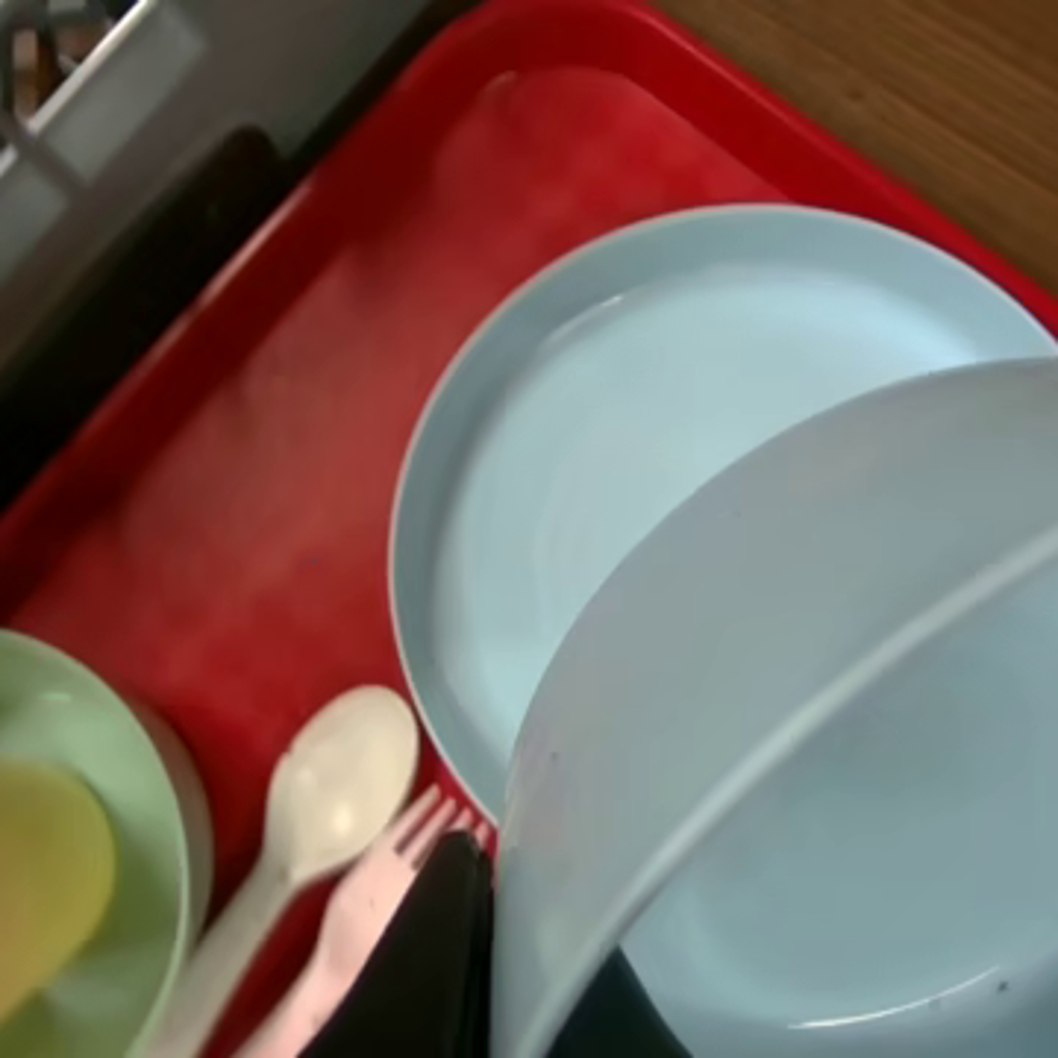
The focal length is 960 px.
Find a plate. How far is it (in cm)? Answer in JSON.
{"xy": [736, 312], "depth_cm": 26.2}
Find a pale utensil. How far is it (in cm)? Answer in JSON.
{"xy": [345, 765], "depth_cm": 25.1}
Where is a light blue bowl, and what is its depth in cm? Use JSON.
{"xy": [980, 789], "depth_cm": 13.1}
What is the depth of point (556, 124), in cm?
27.9
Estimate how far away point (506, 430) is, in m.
0.26
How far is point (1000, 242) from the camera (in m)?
0.27
